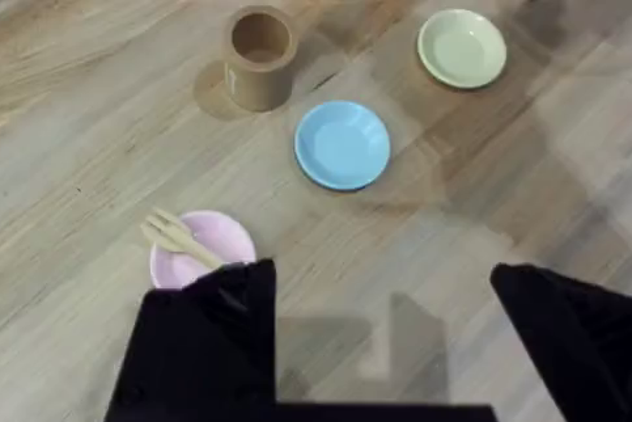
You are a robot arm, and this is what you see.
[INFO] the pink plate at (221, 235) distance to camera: 0.369 meters.
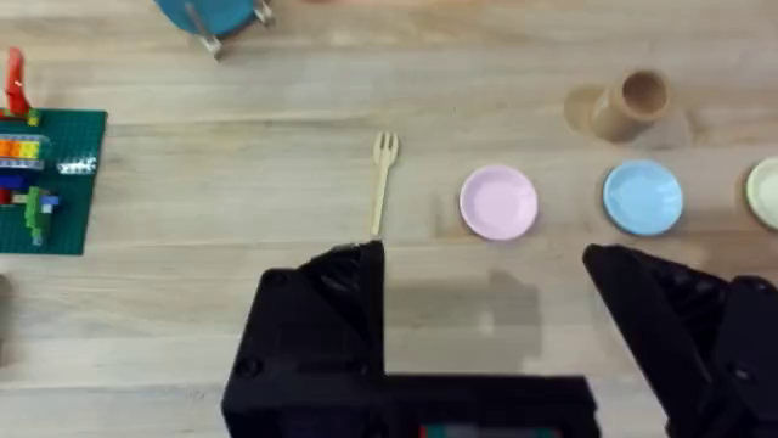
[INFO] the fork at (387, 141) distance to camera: 0.477 meters.
